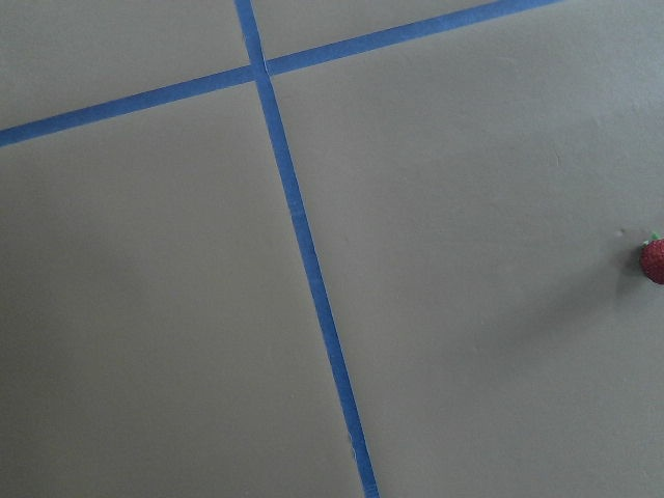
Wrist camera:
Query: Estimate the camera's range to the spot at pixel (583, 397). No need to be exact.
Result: 13 inches.
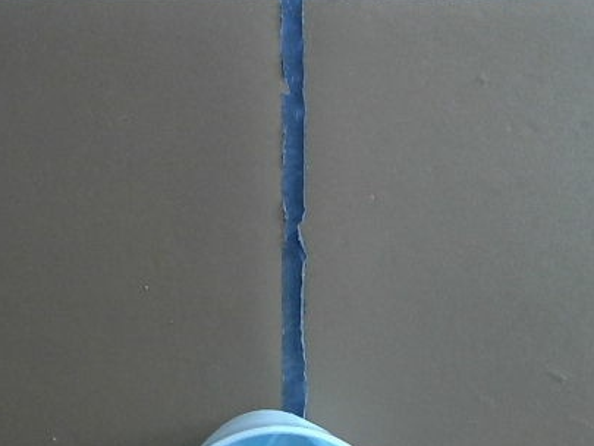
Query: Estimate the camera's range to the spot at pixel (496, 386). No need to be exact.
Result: 11 inches.
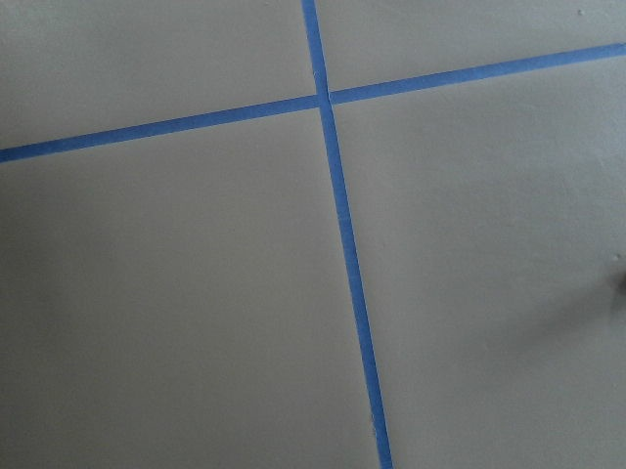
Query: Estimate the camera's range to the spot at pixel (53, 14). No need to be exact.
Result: 14 inches.
